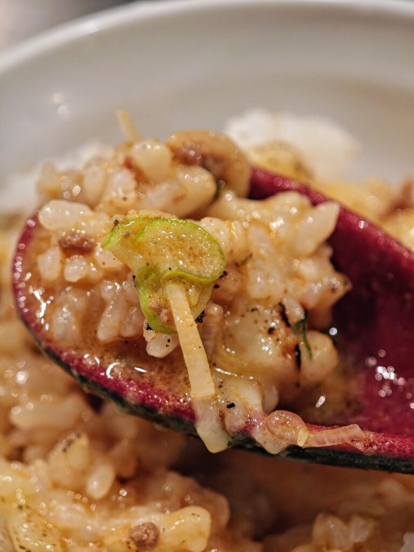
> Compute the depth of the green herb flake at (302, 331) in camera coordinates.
110 mm
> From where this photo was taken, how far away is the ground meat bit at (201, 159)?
118 mm
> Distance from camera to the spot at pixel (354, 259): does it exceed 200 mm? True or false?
false
